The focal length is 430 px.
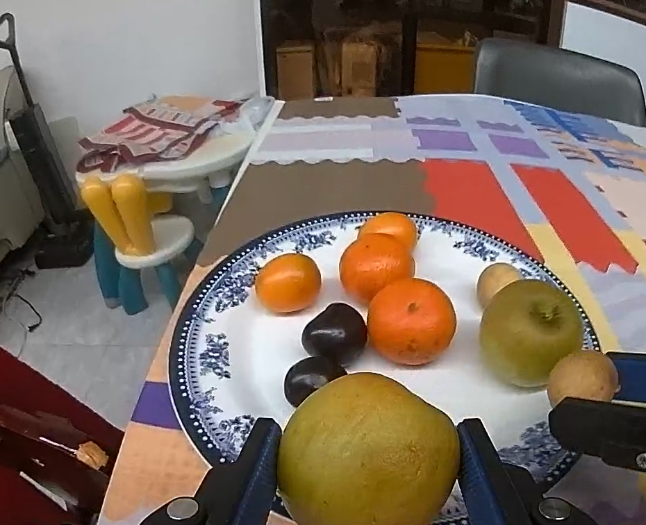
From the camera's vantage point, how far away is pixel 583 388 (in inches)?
4.43

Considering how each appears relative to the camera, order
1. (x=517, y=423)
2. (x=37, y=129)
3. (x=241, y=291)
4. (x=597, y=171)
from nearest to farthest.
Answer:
(x=517, y=423)
(x=241, y=291)
(x=597, y=171)
(x=37, y=129)

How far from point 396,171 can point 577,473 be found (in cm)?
29.9

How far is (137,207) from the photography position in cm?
106.5

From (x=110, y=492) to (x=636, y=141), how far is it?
73.3cm

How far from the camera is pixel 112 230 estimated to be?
1116 mm

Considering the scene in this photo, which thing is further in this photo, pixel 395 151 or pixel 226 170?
pixel 226 170

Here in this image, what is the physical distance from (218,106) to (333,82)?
0.39 m

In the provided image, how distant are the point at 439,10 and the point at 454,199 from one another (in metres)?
1.07

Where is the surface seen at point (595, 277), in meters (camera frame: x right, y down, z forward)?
(0.182, 0.005, 0.246)

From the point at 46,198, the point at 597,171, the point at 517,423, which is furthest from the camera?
the point at 46,198

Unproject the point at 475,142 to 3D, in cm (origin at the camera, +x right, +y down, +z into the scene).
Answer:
(16.7, -13.9, 44.7)

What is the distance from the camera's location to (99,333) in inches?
50.08

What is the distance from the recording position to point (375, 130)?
1.568 ft

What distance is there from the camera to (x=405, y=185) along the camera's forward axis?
0.36 meters

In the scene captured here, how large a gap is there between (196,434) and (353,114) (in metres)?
0.47

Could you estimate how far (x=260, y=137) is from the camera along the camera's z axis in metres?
0.48

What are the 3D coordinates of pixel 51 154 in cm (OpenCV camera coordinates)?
(-110.8, -47.2, 145.3)

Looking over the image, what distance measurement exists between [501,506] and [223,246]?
251 mm

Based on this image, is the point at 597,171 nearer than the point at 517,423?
No

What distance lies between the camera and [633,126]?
0.58 metres

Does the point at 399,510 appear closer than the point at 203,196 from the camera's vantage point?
Yes

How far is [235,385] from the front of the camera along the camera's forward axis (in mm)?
184
